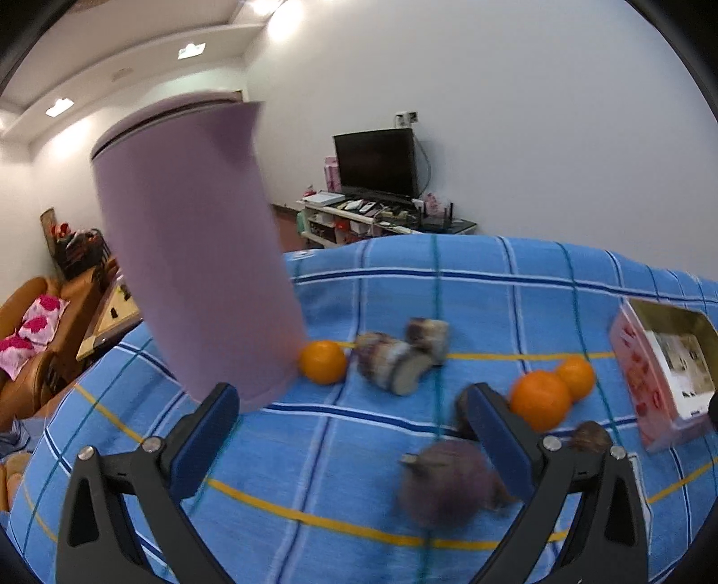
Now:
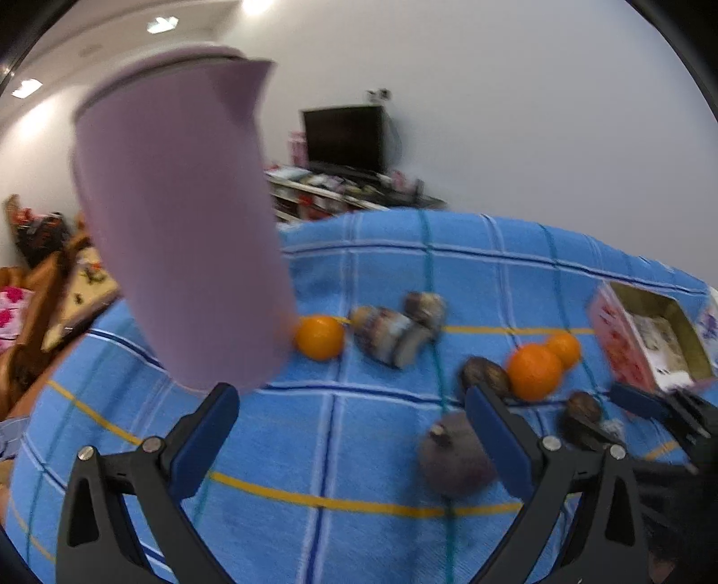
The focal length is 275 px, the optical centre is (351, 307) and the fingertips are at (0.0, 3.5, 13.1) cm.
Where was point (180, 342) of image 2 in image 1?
[190, 360]
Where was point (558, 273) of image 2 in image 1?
[576, 294]
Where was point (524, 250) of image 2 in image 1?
[539, 271]
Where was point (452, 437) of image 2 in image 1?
[427, 468]
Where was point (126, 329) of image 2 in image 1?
[146, 346]
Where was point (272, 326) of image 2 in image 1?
[276, 349]
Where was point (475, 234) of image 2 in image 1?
[487, 256]
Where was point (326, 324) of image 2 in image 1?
[328, 348]
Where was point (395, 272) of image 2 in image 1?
[403, 298]
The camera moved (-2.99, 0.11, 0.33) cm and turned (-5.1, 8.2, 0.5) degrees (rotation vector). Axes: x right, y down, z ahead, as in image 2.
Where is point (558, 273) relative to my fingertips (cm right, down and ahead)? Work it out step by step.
In image 1: (576, 294)
Lens distortion: too large to triangulate
Estimated depth ≈ 24.3 cm
Right of the camera ≈ 23.4 cm
Down from the camera ≈ -3.8 cm
Offset = (right, down, depth) - fingertips = (23.4, -3.8, 24.3) - (0.0, 3.5, 13.1) = (23.4, -7.3, 11.2) cm
If I closed now, would that point be between the fingertips? no
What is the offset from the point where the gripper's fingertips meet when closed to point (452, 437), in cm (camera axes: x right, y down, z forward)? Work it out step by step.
In image 1: (427, 468)
Lens distortion: noticeable, but triangulation still works here
Without the rotation = (427, 468) rotated by (5.1, -8.2, -0.5) degrees = (385, 432)
Disparity in x = 385 - 452 = -67 px
Pixels from centre = 385 - 351 = 34 px
Depth = (focal length · move right - pixels from centre · move ahead) / disparity = (275 · (-2.99) - 34 · 0.33) / (-67) = (-822.25 - 11.22) / (-67) = -833.47 / (-67) = 12.4 cm
Right of the camera ≈ 5.2 cm
Down from the camera ≈ 6.7 cm
Offset = (right, down, depth) - fingertips = (5.2, 6.7, 12.4) - (0.0, 3.5, 13.1) = (5.2, 3.2, -0.7) cm
If I closed now, would that point be between the fingertips? no
